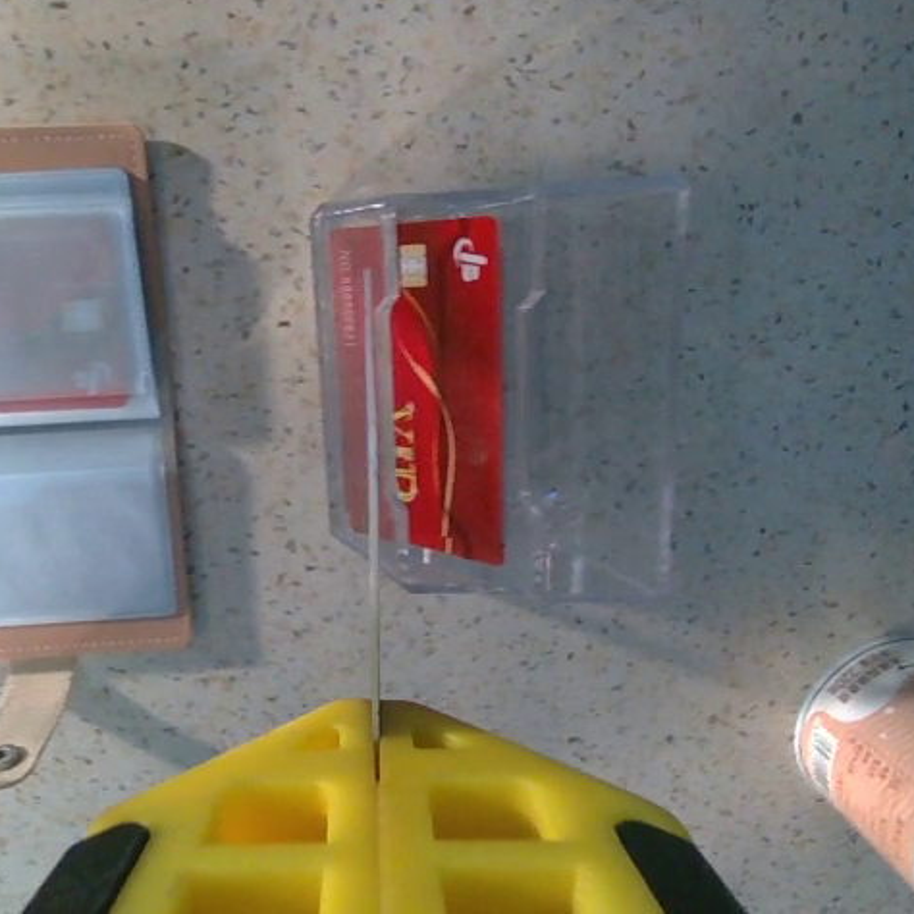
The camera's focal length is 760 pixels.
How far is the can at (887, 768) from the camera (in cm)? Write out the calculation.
True size ≈ 7.4 cm
Opposite edges: (887, 639), (887, 860)
Size in pixels = 860 − 639 = 221 px
Depth = focal length × true size / size in pixels = 760 × 7.4 / 221 = 25.4 cm
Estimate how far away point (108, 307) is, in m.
0.212
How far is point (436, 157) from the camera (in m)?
0.220
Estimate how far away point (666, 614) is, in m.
0.265
